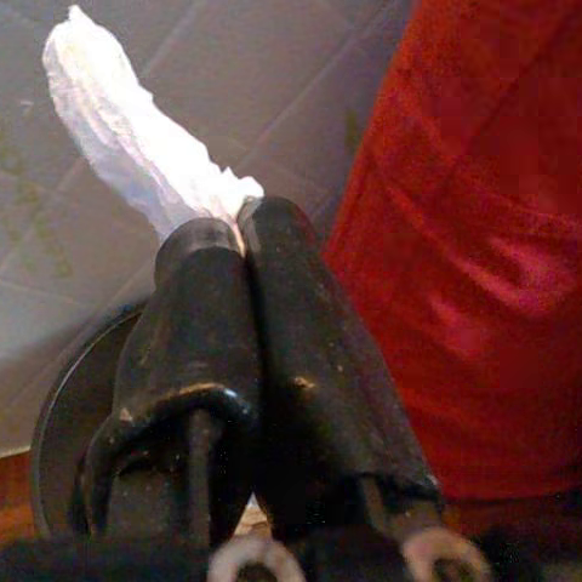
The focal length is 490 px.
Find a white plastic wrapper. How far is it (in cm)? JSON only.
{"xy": [137, 150], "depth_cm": 10.0}
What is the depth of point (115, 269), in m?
0.43
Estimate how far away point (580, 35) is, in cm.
18.8
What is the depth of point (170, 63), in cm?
30.4
